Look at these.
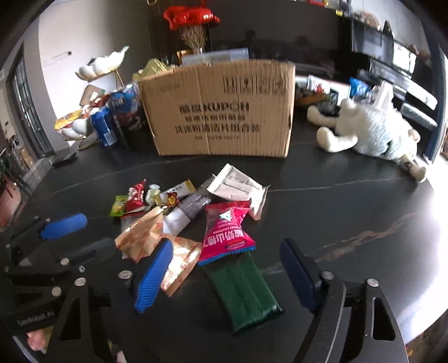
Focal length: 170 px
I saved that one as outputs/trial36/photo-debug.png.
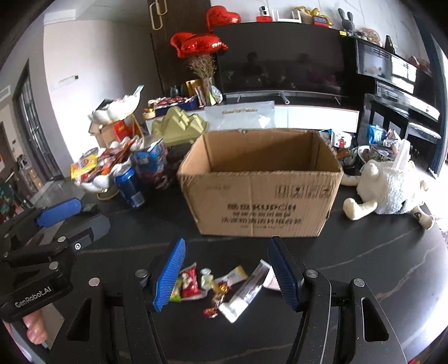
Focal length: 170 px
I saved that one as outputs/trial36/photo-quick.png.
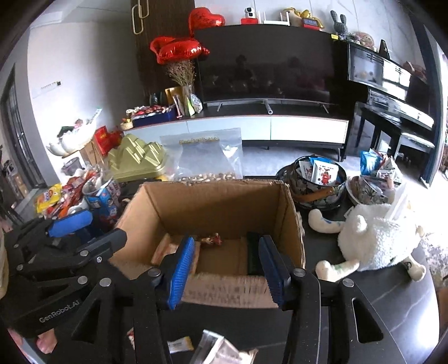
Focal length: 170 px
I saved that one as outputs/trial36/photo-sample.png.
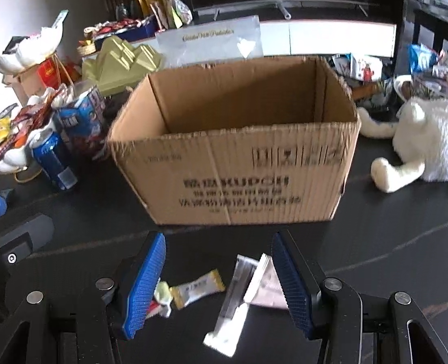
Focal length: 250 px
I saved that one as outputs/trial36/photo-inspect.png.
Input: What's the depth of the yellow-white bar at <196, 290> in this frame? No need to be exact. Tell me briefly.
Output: Roughly 25 centimetres.
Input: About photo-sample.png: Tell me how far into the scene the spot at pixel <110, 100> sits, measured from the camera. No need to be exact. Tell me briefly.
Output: The spot at pixel <110, 100> sits about 207 centimetres away.
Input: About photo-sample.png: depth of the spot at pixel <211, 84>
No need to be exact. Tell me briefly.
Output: It's roughly 128 centimetres from the lens.
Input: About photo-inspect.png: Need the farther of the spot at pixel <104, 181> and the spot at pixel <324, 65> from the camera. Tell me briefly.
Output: It would be the spot at pixel <104, 181>.
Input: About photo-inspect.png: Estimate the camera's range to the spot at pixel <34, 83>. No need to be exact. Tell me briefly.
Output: 167 centimetres, roughly.
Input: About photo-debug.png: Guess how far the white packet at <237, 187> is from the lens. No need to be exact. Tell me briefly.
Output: I'd estimate 20 centimetres.
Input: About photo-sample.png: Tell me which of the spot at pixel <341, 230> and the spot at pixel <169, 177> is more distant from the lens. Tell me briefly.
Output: That's the spot at pixel <169, 177>.
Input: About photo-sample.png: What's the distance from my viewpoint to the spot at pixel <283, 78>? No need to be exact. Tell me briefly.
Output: Maybe 118 centimetres.
